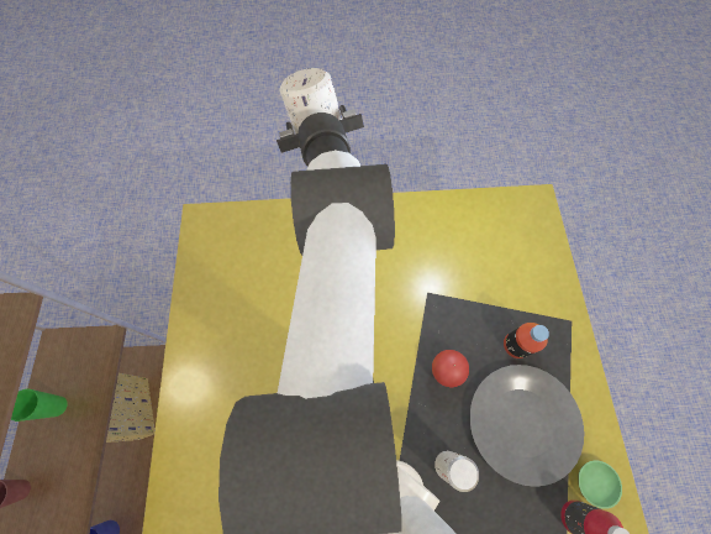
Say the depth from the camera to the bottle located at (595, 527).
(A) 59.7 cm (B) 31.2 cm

A

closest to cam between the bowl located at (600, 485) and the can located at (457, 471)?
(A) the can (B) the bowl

A

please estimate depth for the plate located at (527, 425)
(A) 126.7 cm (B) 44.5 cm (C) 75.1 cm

C

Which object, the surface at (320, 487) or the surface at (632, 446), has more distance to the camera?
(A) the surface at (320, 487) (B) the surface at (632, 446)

B

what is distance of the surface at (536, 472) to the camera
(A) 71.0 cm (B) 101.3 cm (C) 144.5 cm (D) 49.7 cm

A

